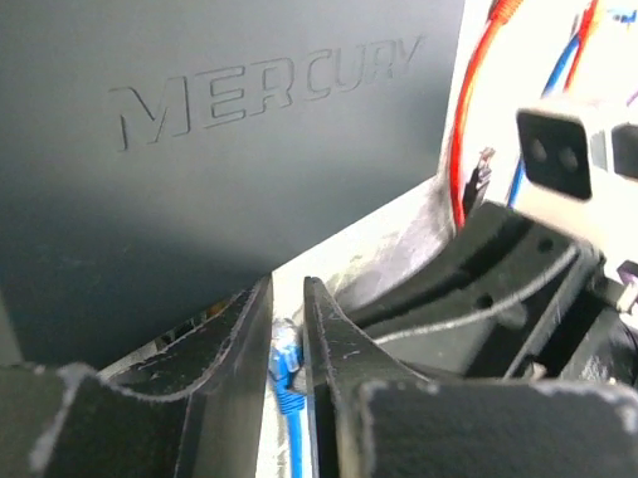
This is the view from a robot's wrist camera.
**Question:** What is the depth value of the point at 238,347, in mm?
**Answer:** 90 mm

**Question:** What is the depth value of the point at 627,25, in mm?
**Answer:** 517 mm

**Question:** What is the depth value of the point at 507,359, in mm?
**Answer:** 198 mm

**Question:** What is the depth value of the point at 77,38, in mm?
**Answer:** 73 mm

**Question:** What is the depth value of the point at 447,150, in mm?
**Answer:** 262 mm

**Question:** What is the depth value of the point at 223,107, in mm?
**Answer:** 100 mm

